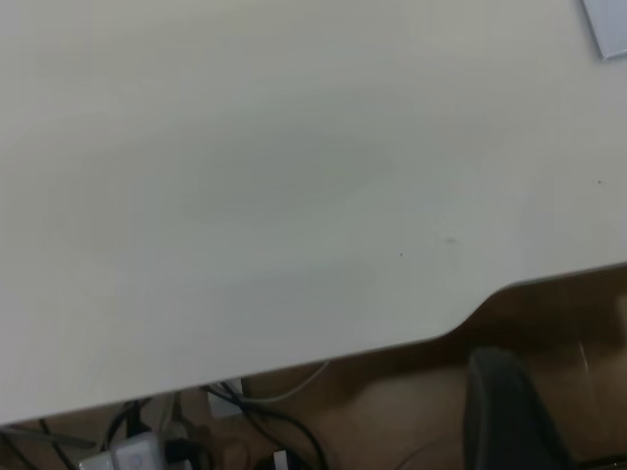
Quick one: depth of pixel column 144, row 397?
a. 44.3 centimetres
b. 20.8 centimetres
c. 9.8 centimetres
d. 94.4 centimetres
a
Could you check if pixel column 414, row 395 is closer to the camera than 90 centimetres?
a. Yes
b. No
b
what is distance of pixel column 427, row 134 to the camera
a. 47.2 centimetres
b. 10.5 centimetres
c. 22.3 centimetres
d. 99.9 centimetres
a
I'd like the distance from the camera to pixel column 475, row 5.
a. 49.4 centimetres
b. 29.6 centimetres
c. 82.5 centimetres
a
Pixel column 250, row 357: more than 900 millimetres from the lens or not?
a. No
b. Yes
a
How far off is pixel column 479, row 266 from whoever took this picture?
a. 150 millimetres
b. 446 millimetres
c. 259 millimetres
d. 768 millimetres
b
